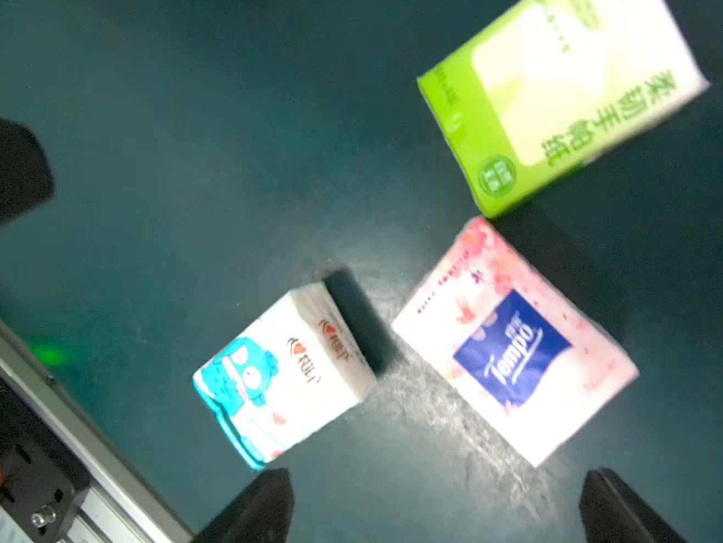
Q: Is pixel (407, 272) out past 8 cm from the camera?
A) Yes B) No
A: A
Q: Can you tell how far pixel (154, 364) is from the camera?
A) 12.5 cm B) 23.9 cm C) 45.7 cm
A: B
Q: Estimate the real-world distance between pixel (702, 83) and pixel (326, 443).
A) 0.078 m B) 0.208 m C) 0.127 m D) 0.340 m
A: B
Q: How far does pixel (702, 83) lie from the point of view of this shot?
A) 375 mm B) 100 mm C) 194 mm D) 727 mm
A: B
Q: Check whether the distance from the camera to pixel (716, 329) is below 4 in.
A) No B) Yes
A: A
